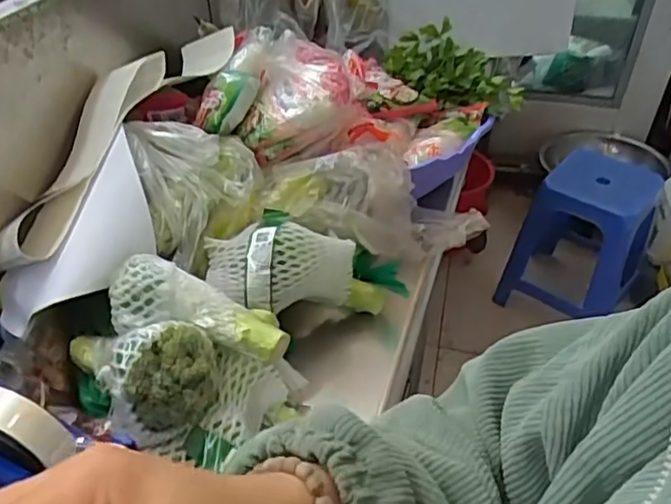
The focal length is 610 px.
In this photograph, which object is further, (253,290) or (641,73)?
(641,73)

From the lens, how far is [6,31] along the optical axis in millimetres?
649

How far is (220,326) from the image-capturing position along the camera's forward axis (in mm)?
574

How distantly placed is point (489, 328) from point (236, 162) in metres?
1.329

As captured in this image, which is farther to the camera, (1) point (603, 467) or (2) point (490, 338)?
(2) point (490, 338)

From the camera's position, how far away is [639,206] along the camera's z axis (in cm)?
163.3

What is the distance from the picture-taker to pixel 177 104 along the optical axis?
801 millimetres

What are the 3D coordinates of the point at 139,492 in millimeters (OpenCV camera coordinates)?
(-66, 81, 203)

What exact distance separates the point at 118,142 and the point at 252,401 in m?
0.333

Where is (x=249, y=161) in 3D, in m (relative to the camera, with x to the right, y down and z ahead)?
(-0.109, -0.115, 0.771)

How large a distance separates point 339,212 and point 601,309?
1272mm

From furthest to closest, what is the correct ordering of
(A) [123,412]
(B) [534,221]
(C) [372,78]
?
(B) [534,221], (C) [372,78], (A) [123,412]

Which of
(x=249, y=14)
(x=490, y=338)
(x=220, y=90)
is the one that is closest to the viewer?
(x=220, y=90)

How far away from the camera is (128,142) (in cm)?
68.2

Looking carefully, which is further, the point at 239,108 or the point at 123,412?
the point at 239,108

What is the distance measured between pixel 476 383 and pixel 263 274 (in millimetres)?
318

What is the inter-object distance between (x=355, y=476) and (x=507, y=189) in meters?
1.953

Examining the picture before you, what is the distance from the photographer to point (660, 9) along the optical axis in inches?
71.91

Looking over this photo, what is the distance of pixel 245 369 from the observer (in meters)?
0.597

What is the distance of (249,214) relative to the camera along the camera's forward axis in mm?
712

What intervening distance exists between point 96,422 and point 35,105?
0.386m

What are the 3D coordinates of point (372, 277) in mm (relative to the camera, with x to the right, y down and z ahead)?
(46, 32, 771)

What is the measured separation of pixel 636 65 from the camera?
1937 mm
